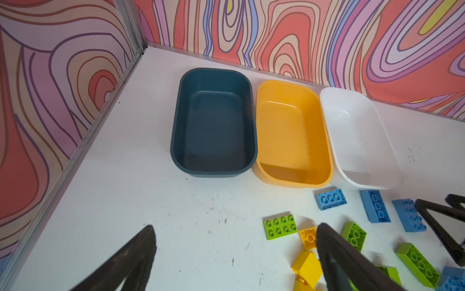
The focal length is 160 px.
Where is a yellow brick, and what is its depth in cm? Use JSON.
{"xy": [306, 267], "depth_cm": 28.0}
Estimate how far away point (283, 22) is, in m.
0.43
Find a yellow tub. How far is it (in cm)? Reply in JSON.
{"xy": [294, 159], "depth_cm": 39.3}
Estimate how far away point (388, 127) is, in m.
0.49
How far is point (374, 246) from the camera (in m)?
0.34
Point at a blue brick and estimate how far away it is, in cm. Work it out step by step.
Pixel: (375, 207)
Edges: (365, 209), (383, 203)
Span in the image = sqrt((383 - 365)^2 + (209 - 203)^2) = 19 px
True span ≈ 4.3 cm
Distance = focal length * true span / span in the image = 160 * 4.3 / 19 = 36.2 cm
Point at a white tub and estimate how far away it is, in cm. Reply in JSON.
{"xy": [365, 160], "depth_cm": 42.5}
